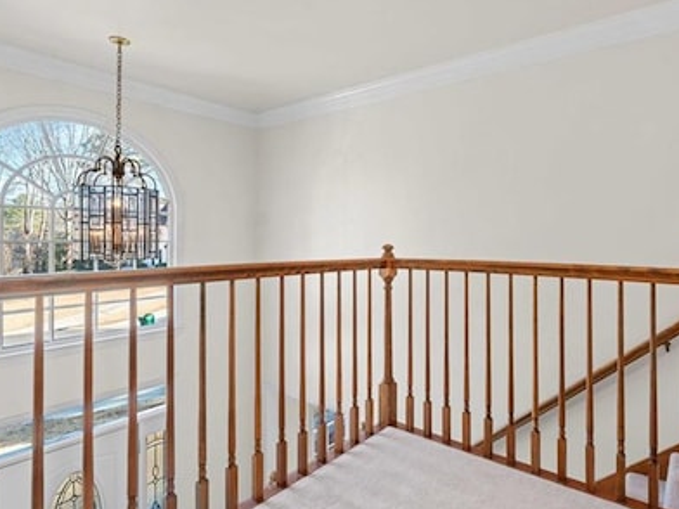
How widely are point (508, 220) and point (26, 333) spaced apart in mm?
3607

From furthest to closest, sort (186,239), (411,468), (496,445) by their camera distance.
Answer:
(186,239) → (496,445) → (411,468)

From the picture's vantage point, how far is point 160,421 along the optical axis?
15.2 ft

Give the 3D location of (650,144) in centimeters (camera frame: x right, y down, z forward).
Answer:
(175, -62, 239)

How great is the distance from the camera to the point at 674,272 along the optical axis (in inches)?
55.8

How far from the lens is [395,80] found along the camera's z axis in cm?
372

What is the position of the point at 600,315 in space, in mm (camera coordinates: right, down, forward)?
(1552, 367, 2595)

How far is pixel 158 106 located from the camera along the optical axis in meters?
4.47

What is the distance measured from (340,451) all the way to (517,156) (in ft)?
6.86

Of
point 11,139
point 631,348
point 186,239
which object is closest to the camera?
point 631,348

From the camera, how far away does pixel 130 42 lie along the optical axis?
338 cm

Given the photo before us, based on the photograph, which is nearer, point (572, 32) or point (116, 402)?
point (572, 32)

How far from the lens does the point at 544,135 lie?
9.35ft

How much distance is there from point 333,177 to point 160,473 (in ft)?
10.3

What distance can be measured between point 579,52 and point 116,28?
2.86m

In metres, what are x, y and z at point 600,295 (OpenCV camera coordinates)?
(1.56, 0.24, 2.60)

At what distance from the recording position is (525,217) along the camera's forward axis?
2965 millimetres

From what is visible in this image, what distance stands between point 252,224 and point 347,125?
160 cm

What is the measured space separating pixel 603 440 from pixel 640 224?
129 cm

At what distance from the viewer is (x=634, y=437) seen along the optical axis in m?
2.48

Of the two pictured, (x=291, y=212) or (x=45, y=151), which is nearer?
(x=45, y=151)

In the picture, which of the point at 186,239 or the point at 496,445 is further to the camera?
the point at 186,239

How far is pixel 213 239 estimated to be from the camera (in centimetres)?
488
